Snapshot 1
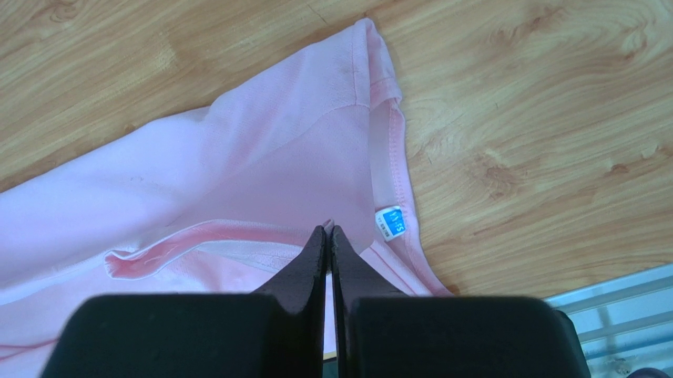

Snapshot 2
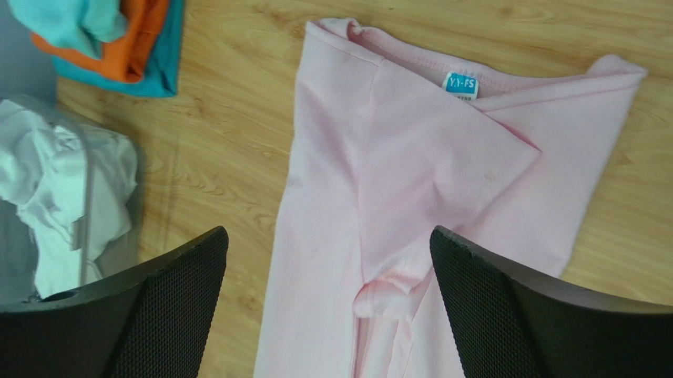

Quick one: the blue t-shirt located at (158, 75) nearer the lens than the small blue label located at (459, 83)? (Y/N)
N

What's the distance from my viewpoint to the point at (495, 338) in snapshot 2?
8.9 centimeters

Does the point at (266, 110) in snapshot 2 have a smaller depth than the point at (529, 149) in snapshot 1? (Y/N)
N

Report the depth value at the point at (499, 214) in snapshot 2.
25.1 centimeters

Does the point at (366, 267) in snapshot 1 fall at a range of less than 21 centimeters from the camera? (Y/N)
Y

